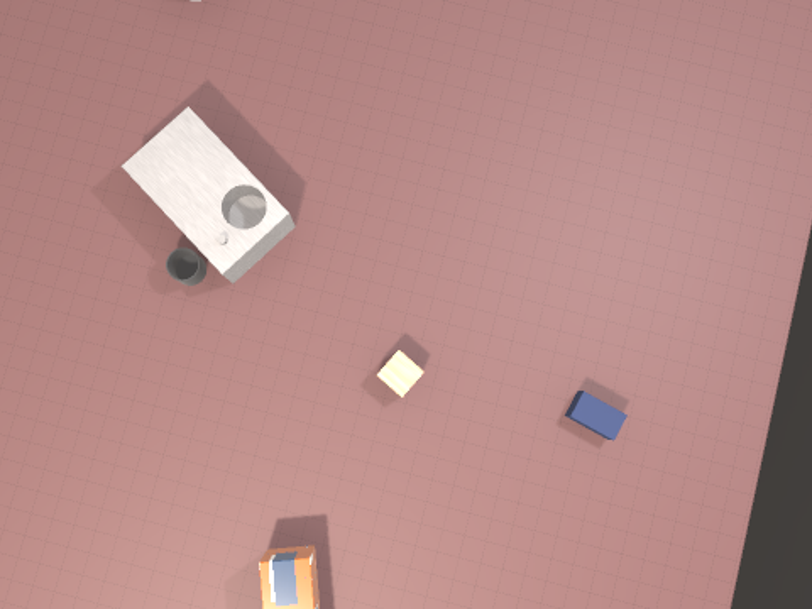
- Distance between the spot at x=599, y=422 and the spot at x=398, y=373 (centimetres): 20.1
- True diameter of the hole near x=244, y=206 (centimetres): 4.3
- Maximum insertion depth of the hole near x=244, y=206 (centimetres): 4.3
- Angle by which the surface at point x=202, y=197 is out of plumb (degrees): 90
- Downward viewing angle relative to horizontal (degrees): 83
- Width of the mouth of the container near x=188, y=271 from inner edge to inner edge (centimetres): 3.0
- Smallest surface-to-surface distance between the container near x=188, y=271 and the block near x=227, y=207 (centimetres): 0.5
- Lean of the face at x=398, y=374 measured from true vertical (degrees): 90
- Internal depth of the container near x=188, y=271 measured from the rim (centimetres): 3.5
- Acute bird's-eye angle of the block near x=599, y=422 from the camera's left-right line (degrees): 29
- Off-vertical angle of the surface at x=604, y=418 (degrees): 90
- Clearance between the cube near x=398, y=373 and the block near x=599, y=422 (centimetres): 14.8
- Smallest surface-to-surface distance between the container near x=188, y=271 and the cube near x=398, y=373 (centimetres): 20.1
